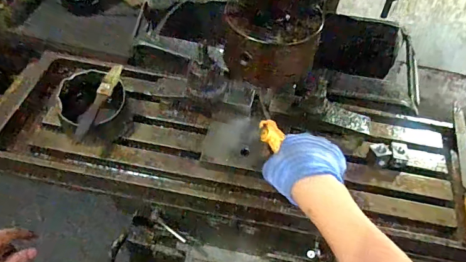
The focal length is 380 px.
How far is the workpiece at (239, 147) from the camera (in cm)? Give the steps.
Edge pixels: (201, 151), (270, 151)
Real size ≈ 10.6 cm
Size in the image = 270 - 201 = 69 px
Depth = focal length × real size / size in the image = 380 × 10.6 / 69 = 58.4 cm
